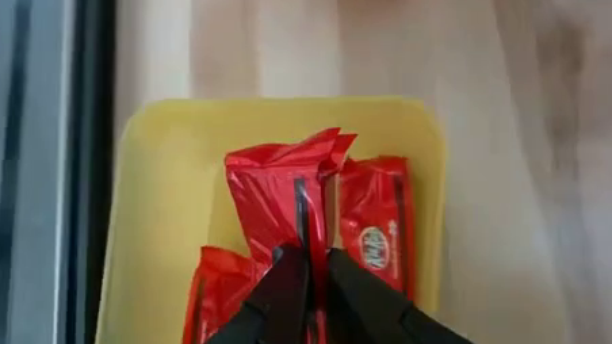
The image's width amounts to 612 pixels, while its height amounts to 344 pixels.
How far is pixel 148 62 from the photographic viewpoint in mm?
261

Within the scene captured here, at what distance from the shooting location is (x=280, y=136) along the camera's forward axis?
191 millimetres

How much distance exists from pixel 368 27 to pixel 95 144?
165 millimetres

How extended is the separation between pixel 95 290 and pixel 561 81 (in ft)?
0.824

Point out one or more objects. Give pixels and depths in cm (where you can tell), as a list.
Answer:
- shallow yellow plastic tray (153,216): 19.8 cm
- glossy red wrapped mini bar (293,207)

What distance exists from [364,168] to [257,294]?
0.405 feet

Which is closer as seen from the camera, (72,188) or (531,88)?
(531,88)

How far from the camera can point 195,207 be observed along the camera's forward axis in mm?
226

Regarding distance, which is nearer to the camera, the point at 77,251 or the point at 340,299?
the point at 340,299

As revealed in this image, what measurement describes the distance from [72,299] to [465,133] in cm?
21.9

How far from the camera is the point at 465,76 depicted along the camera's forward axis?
0.692 feet

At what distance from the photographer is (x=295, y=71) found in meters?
0.234

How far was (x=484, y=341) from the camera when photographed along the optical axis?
0.189 meters

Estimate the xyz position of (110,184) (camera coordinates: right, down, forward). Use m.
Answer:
(-0.116, 0.008, 0.252)

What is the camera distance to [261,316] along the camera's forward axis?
0.226ft

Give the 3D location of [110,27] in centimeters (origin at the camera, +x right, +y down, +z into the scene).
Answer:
(-12.2, -9.0, 26.8)

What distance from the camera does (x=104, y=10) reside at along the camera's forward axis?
265mm

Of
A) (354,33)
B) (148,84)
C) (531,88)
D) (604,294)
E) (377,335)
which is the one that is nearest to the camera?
(377,335)
